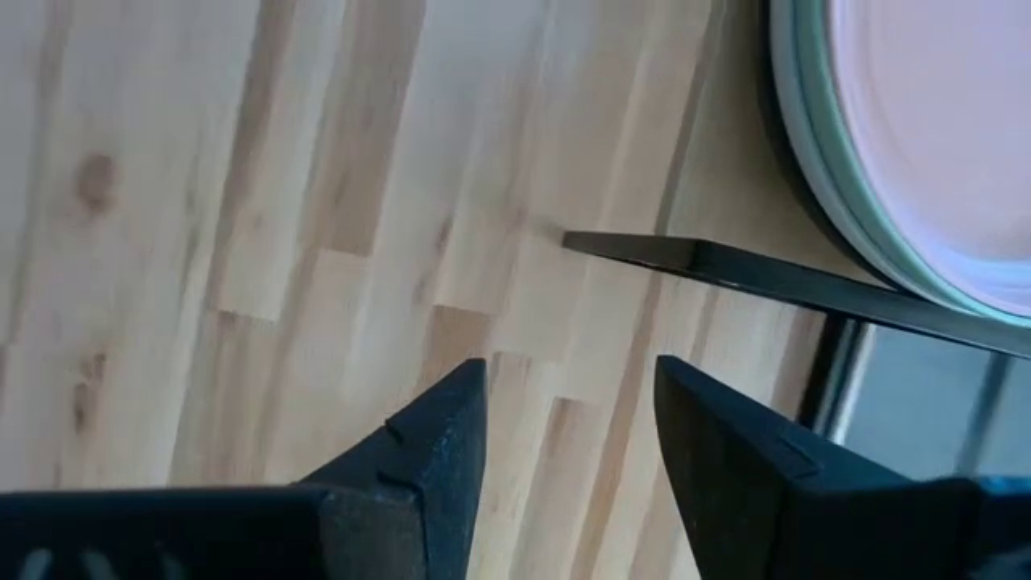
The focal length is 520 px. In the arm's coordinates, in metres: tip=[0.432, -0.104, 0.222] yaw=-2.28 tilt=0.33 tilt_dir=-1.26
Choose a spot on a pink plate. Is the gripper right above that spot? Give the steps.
Pink plate: at (951, 111)
Where the gripper would land: (479, 291)
Gap right in the image ≈ 0.134 m
Gap up in the image ≈ 0.071 m
Image right, in the arm's axes = (cos(yaw), sin(yaw)) = (cos(-2.28), sin(-2.28)) = (-0.651, -0.759)
Image up, in the arm's axes = (-sin(yaw), cos(yaw)) = (0.759, -0.651)
Move = gap right × image right + gap up × image up = 0.134 × (-0.651, -0.759) + 0.071 × (0.759, -0.651) = (-0.033, -0.148) m
Target = tip + move = (0.432, -0.104) + (-0.033, -0.148) = (0.399, -0.252) m
Distance to move = √((-0.033)² + (-0.148)²) = 0.152 m
Lined up (within 0.02 m)? 0.152 ≥ 0.02, so no
